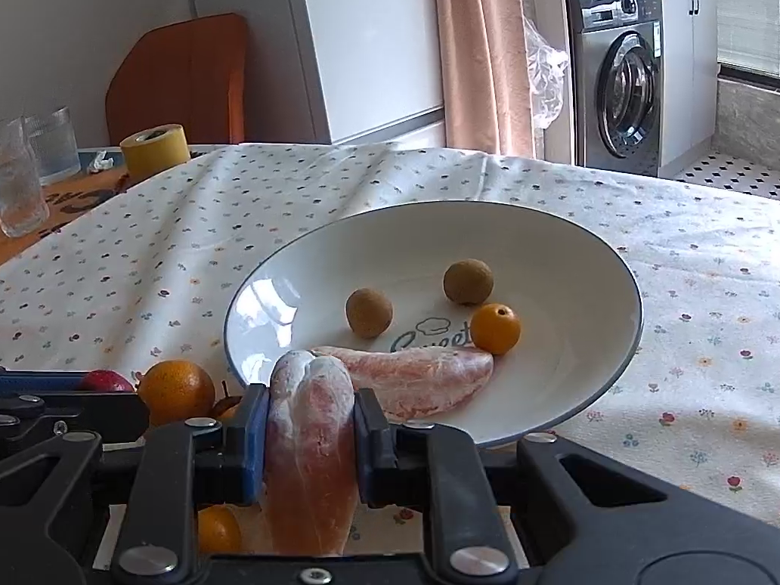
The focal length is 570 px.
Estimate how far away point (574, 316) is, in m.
0.264
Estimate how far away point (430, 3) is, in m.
1.152
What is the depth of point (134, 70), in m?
1.334
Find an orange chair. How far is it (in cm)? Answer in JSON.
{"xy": [177, 78], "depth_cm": 125.5}
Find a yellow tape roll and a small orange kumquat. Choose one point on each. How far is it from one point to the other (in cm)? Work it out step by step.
Yellow tape roll: pixel (153, 147), depth ≈ 62.7 cm
Small orange kumquat: pixel (495, 329), depth ≈ 26.2 cm
Gap across the image ≈ 32.0 cm
Depth gap = 62.7 − 26.2 = 36.5 cm
Straight-line distance = √(gap across the image² + depth gap²) = √(32.0² + 36.5²) = 48.5 cm
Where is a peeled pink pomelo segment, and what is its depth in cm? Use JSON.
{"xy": [310, 444], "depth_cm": 11.2}
